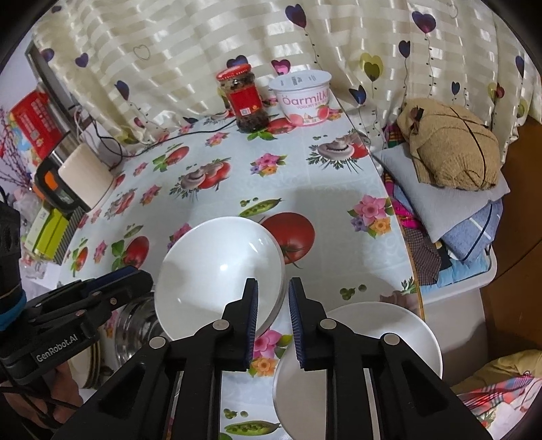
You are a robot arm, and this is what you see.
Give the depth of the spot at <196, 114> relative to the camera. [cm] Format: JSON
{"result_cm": 47}

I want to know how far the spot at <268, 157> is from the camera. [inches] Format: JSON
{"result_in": 12}

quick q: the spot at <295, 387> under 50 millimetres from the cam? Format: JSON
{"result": false}

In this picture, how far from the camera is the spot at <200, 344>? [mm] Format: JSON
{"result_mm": 66}

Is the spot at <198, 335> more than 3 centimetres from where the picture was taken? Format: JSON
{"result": true}

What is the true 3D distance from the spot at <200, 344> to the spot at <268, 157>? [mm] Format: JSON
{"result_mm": 297}

